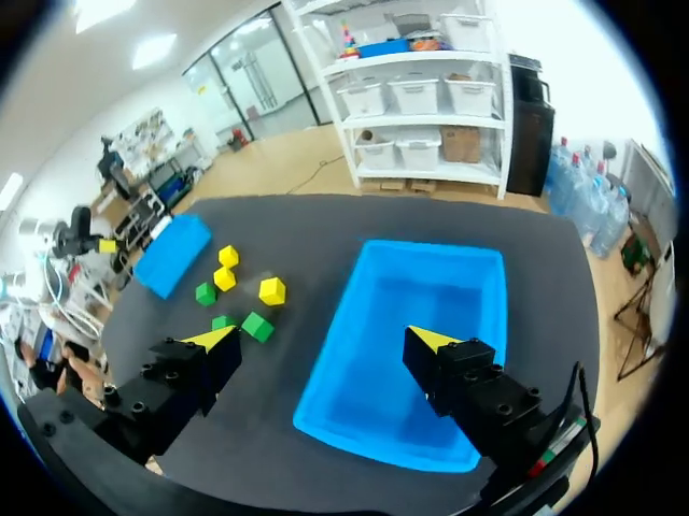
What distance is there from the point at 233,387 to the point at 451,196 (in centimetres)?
156.7

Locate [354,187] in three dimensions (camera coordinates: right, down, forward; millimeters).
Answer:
(188, -513, 1777)

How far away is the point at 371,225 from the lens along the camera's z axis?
0.397 m

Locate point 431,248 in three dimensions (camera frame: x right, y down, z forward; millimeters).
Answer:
(112, -3, 238)

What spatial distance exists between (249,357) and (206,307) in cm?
16.3

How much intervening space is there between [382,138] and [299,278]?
1333mm

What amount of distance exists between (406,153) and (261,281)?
133.6 centimetres

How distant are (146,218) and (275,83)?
3.174 meters

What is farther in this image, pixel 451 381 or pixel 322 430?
pixel 322 430

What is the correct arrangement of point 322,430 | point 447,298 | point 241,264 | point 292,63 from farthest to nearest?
point 292,63 → point 241,264 → point 447,298 → point 322,430

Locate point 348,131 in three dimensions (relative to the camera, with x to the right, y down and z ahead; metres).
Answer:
(0.119, -0.843, 1.444)

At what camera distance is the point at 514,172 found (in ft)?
3.562

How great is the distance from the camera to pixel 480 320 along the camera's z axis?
226 millimetres

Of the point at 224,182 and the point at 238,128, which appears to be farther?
the point at 238,128

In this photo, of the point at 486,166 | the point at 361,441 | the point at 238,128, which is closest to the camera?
the point at 361,441

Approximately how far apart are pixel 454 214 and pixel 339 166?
1.915 meters

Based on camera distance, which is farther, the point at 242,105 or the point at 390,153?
the point at 242,105

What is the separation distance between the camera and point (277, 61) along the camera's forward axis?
97.99 inches

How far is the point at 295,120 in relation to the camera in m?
3.327

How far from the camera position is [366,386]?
22.7cm

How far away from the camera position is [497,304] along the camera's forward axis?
182mm

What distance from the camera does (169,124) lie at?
3134 mm

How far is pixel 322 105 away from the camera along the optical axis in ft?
9.701
